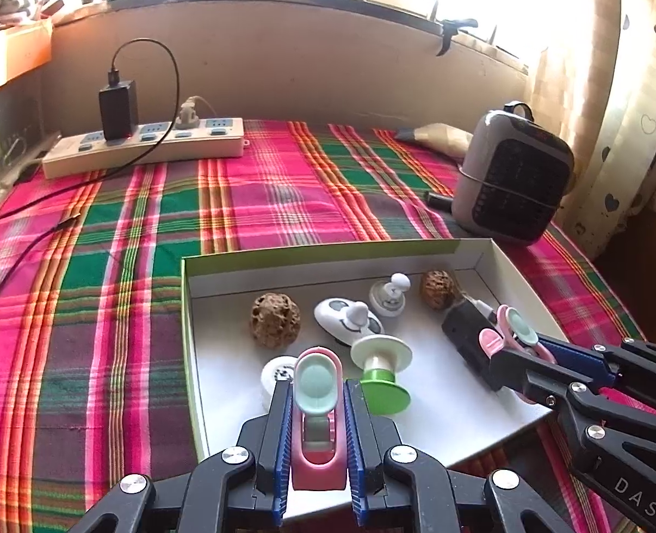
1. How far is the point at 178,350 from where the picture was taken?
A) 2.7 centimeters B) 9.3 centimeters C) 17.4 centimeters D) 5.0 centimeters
C) 17.4 centimeters
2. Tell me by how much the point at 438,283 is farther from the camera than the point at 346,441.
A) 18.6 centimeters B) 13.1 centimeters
B) 13.1 centimeters
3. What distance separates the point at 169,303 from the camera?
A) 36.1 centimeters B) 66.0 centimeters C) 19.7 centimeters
C) 19.7 centimeters
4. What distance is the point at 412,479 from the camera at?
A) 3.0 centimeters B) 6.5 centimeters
B) 6.5 centimeters
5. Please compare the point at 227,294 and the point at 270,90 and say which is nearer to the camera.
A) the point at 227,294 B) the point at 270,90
A) the point at 227,294
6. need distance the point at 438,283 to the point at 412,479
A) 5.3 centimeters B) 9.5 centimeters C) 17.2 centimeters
C) 17.2 centimeters
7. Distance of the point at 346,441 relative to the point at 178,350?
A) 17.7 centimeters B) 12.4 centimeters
B) 12.4 centimeters
